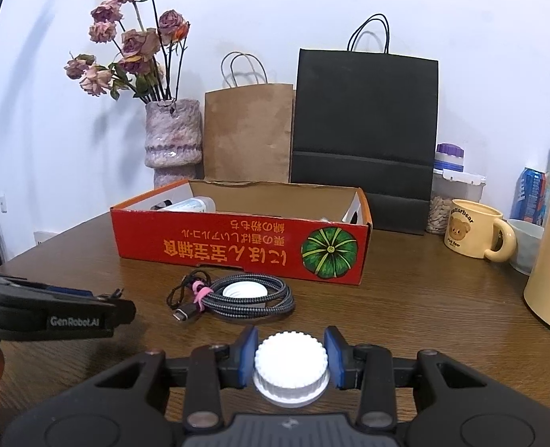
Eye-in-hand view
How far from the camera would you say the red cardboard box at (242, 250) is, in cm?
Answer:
It's about 32.9cm away.
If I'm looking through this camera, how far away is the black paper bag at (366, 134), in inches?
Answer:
Maybe 19.1in.
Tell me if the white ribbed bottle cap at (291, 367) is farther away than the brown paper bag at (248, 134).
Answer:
no
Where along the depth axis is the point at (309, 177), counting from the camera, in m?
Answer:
That's 0.532m.
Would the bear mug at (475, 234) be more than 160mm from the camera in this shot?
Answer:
yes
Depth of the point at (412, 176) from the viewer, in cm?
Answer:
Roughly 47.5cm from the viewpoint.
